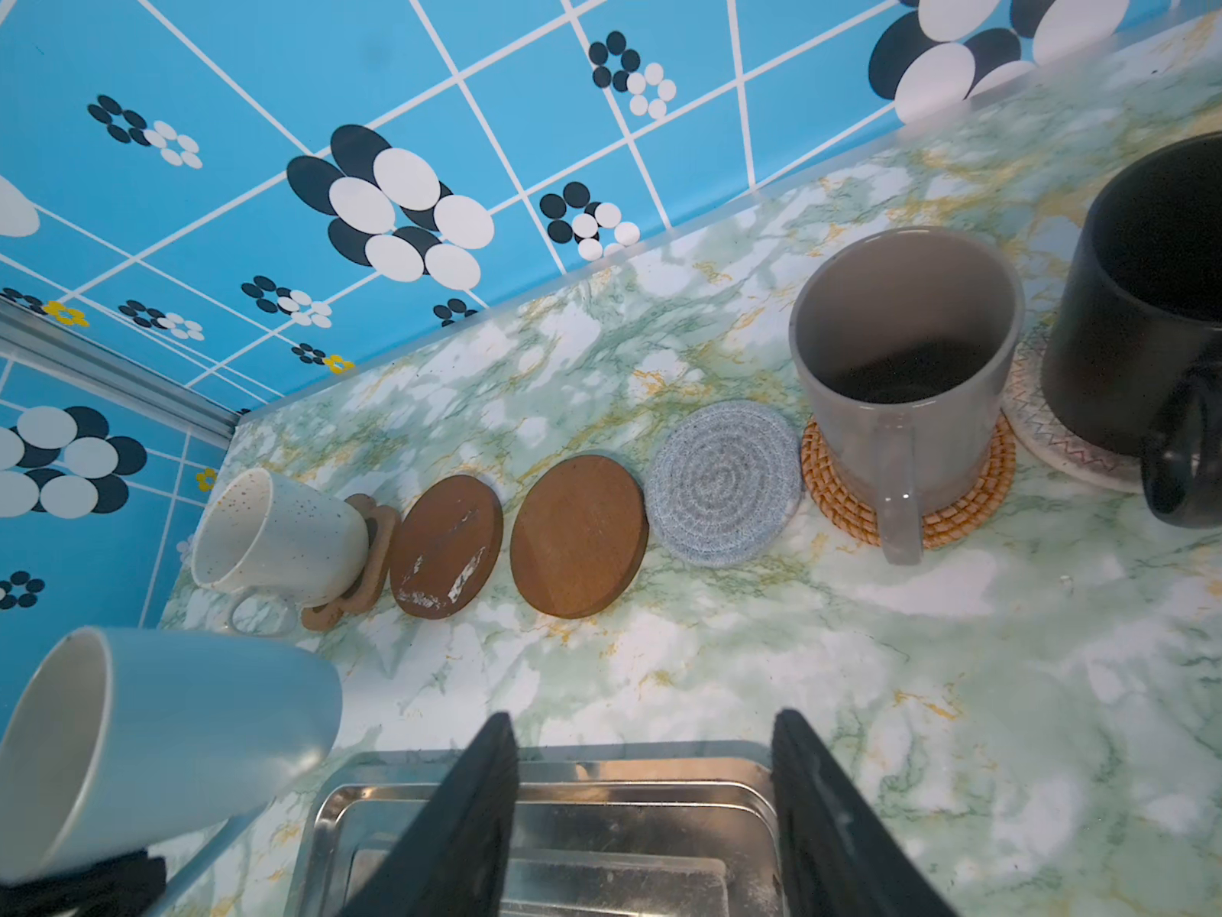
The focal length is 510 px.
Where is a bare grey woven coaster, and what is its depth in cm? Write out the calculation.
Location: (725, 480)
Opposite edges: (715, 403), (731, 565)
Size in pixels = √((731 − 715)² + (565 − 403)²) = 163 px
True size ≈ 10.4 cm
Distance = focal length × true size / size in pixels = 510 × 10.4 / 163 = 32.5 cm
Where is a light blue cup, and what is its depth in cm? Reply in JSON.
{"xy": [160, 738], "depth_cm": 19.9}
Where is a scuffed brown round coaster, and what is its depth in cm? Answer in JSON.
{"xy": [446, 543], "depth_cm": 41.0}
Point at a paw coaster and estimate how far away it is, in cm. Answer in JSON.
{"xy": [376, 556], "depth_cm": 44.8}
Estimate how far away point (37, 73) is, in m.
0.39
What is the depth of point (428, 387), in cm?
53.0
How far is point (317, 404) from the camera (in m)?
0.62
